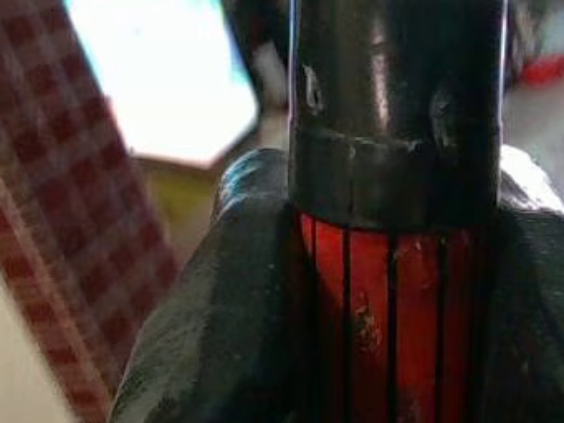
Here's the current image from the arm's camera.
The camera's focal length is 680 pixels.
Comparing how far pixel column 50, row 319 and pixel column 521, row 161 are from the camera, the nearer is pixel column 521, row 161.
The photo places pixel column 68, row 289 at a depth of 0.615 m.
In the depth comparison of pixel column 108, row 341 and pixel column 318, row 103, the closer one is pixel column 318, row 103.
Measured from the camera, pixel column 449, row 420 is 0.077 m away.
